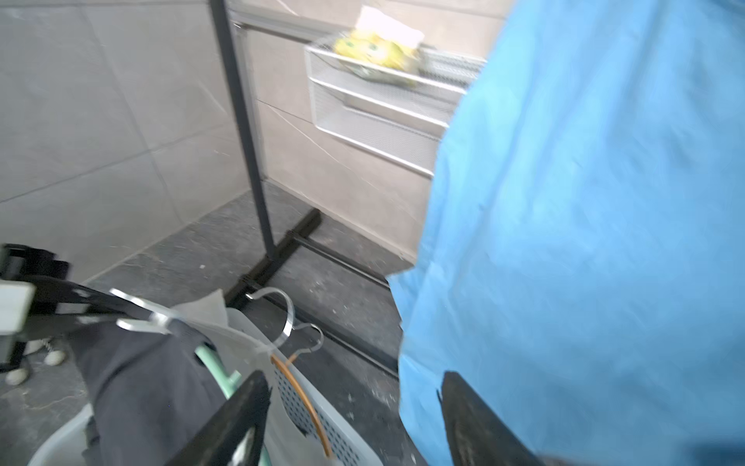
Looking at the image, how far left or right of the fingertips is the blue shirt at 584,201? Reply in plain English. -> Probably 21.8 centimetres right.
If the end effector travels 10 centimetres straight along where it's pointed, does it stop short of the blue shirt at 584,201? Yes or no? -> yes
